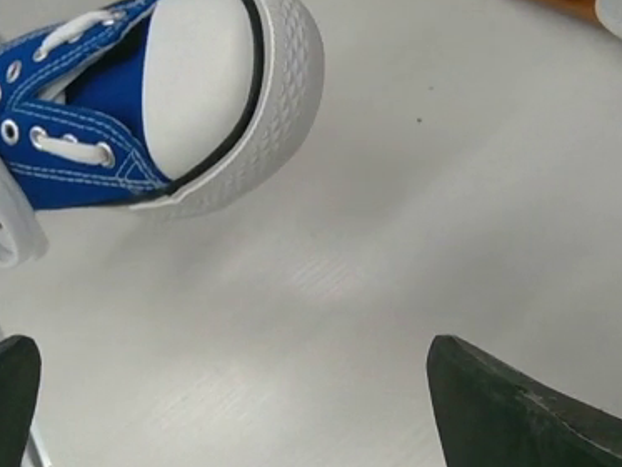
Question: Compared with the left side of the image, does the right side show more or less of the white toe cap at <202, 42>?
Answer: less

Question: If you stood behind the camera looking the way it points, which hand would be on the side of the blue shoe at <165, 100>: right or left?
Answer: left

